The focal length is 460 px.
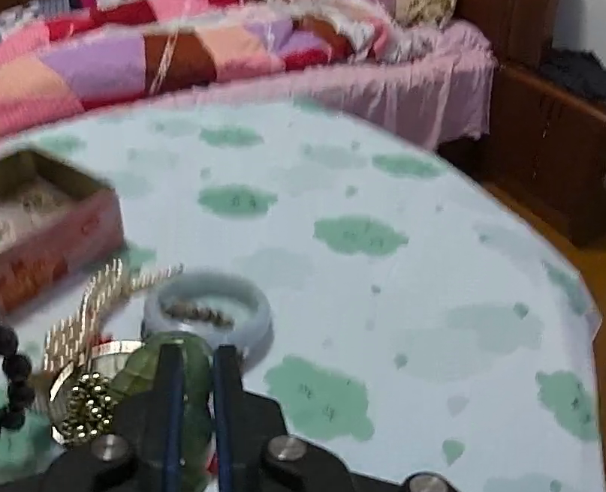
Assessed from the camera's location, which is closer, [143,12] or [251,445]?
[251,445]

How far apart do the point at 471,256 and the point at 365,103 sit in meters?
1.011

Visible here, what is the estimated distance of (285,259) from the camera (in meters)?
0.323

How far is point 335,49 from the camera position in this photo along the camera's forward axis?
1.280 m

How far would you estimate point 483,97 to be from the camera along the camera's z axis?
4.957ft

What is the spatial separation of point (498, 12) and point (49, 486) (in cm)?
188.1

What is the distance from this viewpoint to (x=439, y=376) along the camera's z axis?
24.0 cm

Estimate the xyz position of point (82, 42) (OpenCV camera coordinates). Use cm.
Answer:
(-52.8, -51.9, 97.3)

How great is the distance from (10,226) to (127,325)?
0.553 ft

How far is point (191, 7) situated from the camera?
1277 millimetres

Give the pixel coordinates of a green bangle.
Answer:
[193,406]

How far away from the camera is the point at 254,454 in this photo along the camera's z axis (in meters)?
0.082

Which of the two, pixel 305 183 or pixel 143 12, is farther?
pixel 143 12

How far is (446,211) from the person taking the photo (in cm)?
37.1

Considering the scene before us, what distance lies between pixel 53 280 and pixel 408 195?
0.959 feet

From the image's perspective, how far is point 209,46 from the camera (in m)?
1.092

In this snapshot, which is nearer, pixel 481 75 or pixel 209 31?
pixel 209 31

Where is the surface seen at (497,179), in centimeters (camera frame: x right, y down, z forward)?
(74.9, -24.1, 162.5)
